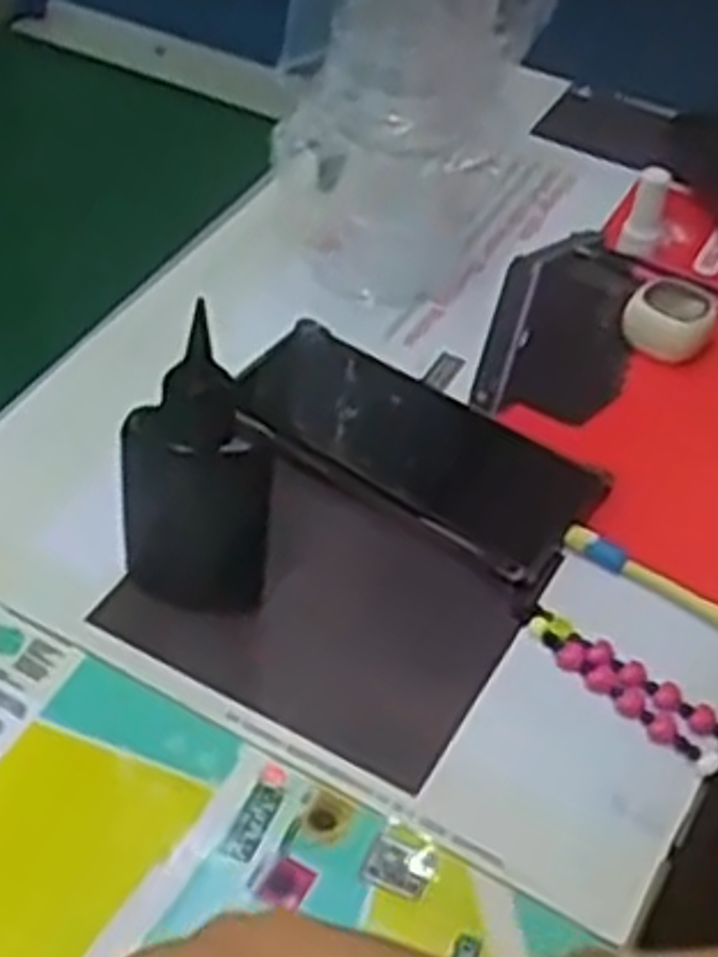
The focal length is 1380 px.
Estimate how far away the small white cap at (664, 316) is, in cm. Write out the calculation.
Edges: (620, 321), (717, 321)
Actual span ≈ 4.7 cm
Span in the image = 717 − 620 = 97 px
Depth = focal length × actual span ÷ span in the image = 1380 × 4.7 ÷ 97 = 66.9 cm
